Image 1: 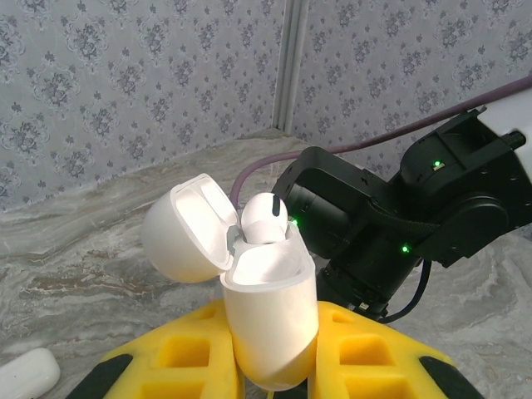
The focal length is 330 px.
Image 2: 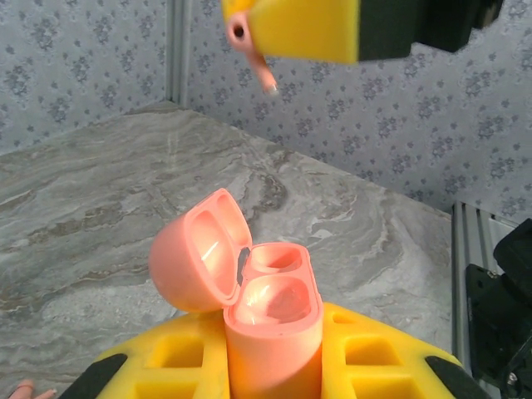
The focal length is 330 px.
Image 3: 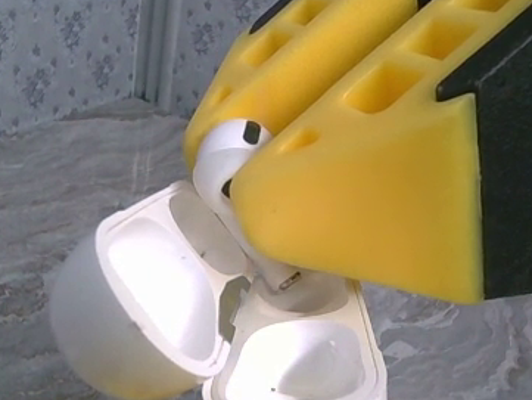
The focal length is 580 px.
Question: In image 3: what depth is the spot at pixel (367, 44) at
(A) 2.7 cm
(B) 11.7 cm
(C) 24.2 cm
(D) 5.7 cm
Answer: B

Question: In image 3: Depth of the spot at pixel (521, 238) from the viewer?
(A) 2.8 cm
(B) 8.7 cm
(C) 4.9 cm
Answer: B

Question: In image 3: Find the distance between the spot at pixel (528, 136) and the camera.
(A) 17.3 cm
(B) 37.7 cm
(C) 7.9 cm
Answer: C

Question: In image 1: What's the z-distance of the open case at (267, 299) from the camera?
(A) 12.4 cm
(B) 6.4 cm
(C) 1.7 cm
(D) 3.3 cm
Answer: B

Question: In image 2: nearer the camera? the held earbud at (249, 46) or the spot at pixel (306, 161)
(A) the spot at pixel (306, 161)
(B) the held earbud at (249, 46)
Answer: B

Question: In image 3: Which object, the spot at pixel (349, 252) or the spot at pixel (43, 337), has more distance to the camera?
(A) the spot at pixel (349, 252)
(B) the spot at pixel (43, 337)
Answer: B

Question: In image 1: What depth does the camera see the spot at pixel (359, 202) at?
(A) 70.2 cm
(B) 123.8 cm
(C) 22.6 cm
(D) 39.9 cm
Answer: C

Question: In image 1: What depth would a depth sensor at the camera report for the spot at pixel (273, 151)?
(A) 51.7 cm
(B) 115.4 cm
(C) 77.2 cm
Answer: C

